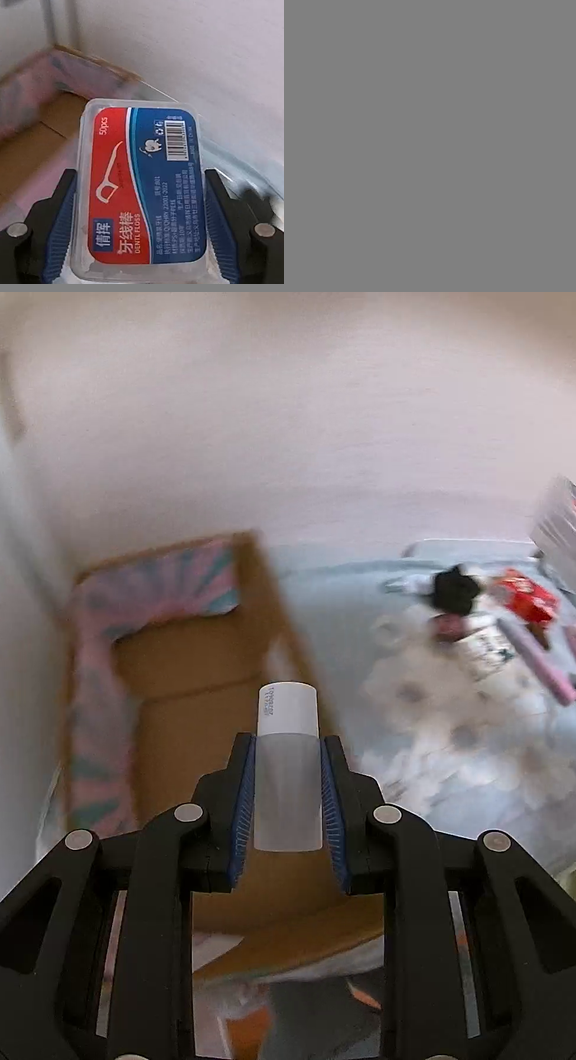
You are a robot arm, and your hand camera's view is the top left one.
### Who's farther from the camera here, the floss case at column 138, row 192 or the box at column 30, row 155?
the box

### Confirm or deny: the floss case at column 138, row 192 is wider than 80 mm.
no

